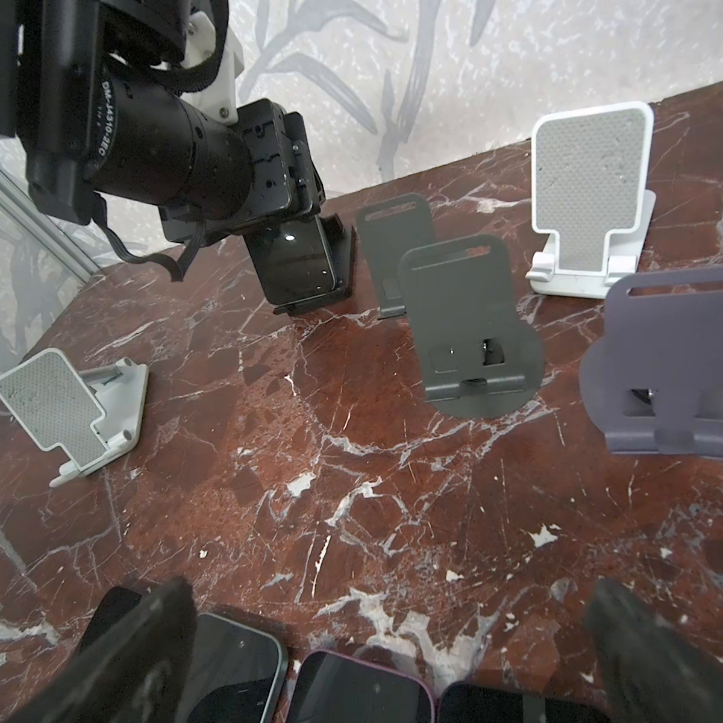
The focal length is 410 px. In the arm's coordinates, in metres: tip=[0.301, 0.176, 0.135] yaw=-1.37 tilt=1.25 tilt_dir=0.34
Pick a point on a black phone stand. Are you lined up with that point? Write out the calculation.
Black phone stand: pixel (341, 269)
Where the gripper would land if lowered vertically: (491, 680)
Gap right in the image ≈ -0.080 m
Gap up in the image ≈ 0.300 m
Image right, in the arm's axes = (cos(yaw), sin(yaw)) = (cos(-1.37), sin(-1.37)) = (0.199, -0.980)
Image up, in the arm's axes = (-sin(yaw), cos(yaw)) = (0.980, 0.199)
Move = gap right × image right + gap up × image up = -0.080 × (0.199, -0.980) + 0.300 × (0.980, 0.199) = (0.278, 0.138) m
Goal = tip + move = (0.301, 0.176) + (0.278, 0.138) = (0.579, 0.314) m
Distance to move = √(0.278² + 0.138²) = 0.310 m
Lined up (within 0.02 m)? 0.310 ≥ 0.02, so no
